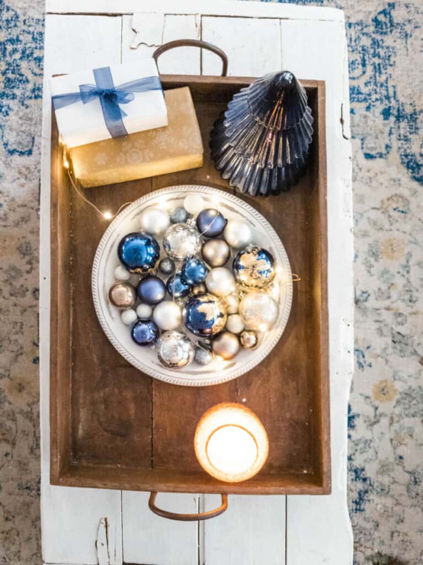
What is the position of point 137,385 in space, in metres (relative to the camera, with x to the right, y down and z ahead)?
(-0.13, 0.18, 0.82)

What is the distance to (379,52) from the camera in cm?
120

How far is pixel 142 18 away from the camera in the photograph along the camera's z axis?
87 centimetres

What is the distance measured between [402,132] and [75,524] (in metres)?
1.16

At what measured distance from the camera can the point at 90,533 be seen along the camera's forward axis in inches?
33.6

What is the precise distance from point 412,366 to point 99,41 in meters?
1.02

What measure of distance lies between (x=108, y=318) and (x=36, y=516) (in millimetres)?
708

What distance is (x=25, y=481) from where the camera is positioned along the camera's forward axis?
118 centimetres

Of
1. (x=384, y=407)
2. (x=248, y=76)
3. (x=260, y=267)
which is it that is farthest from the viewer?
(x=384, y=407)

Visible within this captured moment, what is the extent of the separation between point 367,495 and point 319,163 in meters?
0.86

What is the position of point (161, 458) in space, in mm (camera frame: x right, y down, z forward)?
(-87, 308, 816)

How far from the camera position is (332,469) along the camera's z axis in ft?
2.73

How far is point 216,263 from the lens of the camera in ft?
2.51

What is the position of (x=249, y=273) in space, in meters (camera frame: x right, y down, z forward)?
(0.06, -0.01, 0.74)

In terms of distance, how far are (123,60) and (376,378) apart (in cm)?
93

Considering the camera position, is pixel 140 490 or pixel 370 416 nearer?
pixel 140 490

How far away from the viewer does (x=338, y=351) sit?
0.85 metres

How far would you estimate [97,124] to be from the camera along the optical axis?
0.74 metres

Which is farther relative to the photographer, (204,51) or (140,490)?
(204,51)

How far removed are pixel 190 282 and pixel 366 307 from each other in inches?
24.0

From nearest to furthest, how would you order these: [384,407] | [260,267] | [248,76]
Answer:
[260,267] → [248,76] → [384,407]

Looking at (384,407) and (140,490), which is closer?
(140,490)

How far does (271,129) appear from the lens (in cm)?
67
